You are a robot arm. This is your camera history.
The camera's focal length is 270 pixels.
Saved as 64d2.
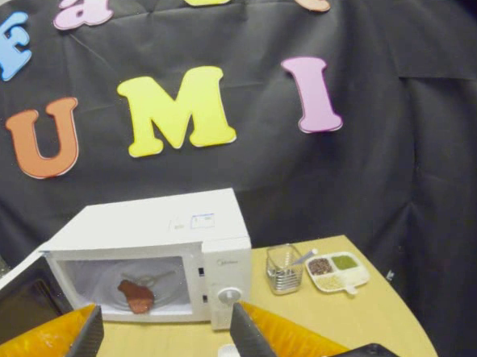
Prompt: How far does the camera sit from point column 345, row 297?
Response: about 54.9cm

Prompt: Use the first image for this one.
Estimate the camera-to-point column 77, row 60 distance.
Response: about 71.1cm

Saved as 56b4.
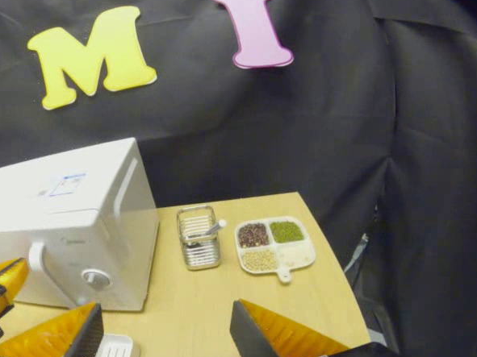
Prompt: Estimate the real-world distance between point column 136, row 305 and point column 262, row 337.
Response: about 37.1cm

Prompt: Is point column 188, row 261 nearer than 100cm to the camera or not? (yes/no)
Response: yes

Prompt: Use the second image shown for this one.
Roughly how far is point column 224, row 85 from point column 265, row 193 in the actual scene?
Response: about 39.4cm

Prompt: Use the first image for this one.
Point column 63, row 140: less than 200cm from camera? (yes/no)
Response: yes

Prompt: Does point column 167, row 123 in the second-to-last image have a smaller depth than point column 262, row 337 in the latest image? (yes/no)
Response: no

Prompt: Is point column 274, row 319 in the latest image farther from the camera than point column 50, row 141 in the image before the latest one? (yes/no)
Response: no

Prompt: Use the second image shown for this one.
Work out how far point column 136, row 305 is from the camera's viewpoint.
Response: about 37.2cm

